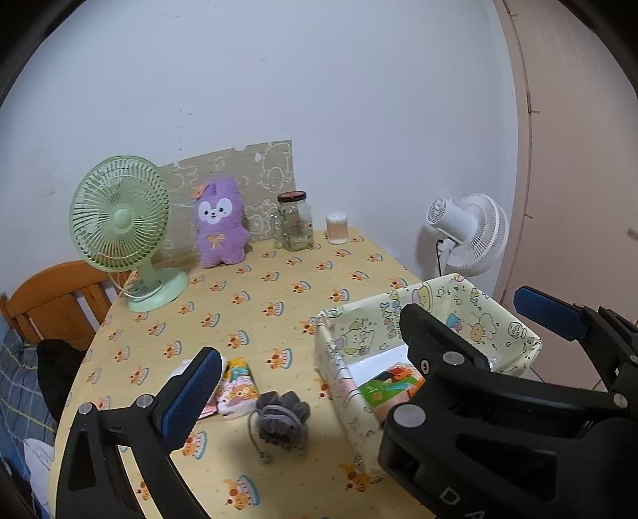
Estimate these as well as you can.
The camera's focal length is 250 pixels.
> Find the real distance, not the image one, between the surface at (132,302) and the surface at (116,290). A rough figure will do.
0.27 m
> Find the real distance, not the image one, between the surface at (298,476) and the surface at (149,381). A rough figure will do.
0.26 m
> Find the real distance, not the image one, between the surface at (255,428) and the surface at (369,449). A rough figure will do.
0.15 m
